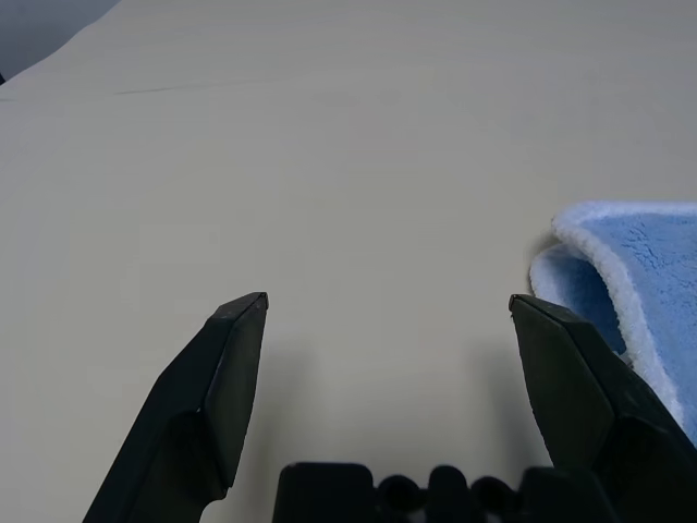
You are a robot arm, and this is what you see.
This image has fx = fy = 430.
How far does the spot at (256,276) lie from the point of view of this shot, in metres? 0.189
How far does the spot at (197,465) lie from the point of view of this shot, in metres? 0.080
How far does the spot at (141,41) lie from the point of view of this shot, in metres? 0.455
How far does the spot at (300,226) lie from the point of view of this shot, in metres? 0.213
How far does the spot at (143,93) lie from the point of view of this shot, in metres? 0.362
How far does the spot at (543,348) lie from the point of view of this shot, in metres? 0.099
